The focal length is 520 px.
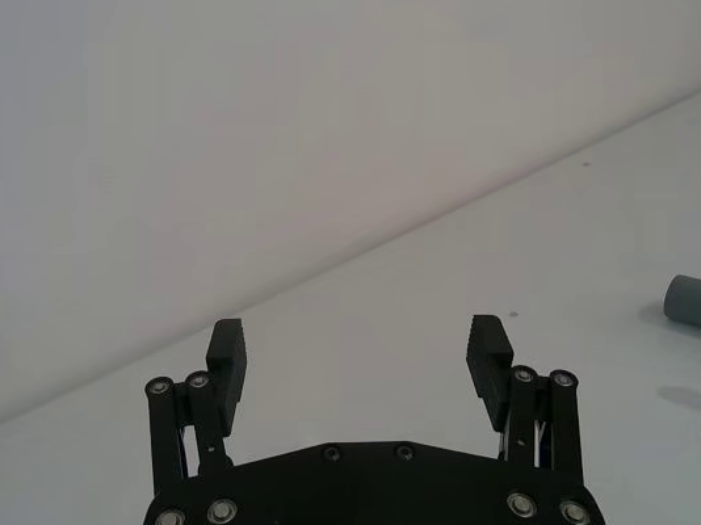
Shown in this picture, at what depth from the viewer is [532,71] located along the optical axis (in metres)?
0.543

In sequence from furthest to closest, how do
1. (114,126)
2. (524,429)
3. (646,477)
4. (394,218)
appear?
(394,218), (114,126), (646,477), (524,429)

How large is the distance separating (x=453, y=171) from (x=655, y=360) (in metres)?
0.271

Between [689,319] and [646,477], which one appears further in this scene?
[689,319]

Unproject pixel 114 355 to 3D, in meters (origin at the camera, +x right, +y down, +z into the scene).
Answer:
(-0.175, 0.069, 0.376)

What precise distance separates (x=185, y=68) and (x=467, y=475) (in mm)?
313

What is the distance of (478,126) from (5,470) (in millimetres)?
482

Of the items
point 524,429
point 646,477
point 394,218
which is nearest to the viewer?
point 524,429

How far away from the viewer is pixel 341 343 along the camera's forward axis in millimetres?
366

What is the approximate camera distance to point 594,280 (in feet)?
1.306

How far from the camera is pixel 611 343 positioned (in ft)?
1.100

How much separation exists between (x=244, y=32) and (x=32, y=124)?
0.146 meters

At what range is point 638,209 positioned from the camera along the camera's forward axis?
19.24 inches

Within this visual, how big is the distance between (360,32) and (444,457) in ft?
1.200

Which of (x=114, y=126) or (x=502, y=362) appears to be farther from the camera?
(x=114, y=126)

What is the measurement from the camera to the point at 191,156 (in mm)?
358

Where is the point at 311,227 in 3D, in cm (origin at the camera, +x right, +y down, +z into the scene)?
(-3.3, -3.0, 44.4)

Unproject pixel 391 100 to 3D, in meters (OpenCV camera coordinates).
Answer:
(0.035, -0.138, 0.445)

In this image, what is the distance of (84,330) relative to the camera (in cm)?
35.7

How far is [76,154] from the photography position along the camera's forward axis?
31.5cm

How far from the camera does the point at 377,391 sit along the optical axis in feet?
1.053

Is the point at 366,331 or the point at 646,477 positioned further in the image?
the point at 366,331

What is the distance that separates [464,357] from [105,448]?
0.759 ft
